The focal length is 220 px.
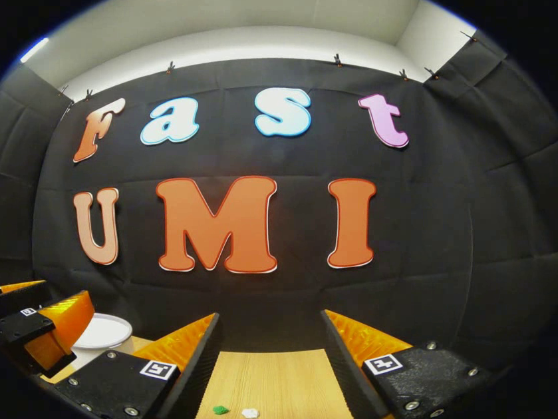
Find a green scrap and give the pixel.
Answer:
(220,410)

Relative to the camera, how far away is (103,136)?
502 millimetres

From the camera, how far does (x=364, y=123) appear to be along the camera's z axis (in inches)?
23.13

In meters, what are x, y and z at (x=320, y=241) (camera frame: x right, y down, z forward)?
(0.113, 0.096, 0.555)

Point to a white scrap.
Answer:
(250, 413)

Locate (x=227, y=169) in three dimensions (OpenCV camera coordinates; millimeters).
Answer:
(-134, -121, 541)

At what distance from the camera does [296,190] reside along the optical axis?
0.553 m

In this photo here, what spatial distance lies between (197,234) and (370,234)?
48.1cm

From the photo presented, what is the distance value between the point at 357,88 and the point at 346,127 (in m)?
0.217

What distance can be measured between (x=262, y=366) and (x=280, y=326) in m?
0.157

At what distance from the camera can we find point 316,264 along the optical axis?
1.813 ft

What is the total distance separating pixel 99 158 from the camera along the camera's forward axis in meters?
0.495

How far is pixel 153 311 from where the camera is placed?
50.1 centimetres

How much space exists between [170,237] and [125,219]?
168mm

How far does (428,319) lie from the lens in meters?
0.589

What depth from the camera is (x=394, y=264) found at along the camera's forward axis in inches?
22.76
